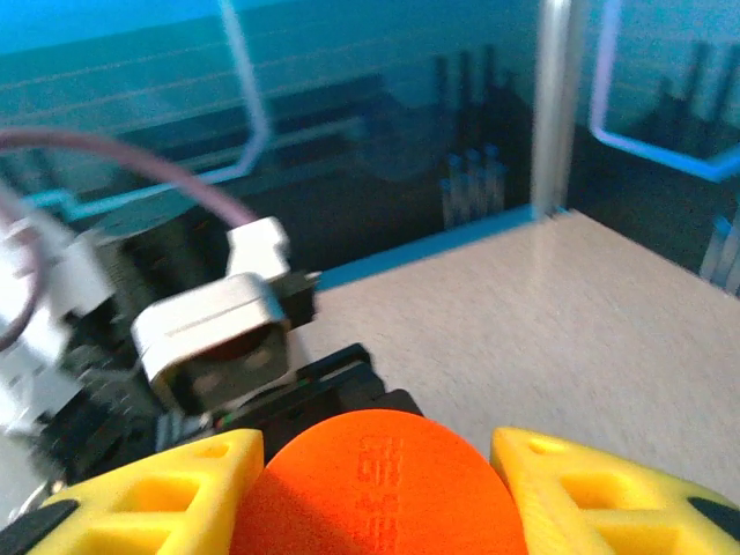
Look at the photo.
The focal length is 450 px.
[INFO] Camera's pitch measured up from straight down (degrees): 56°
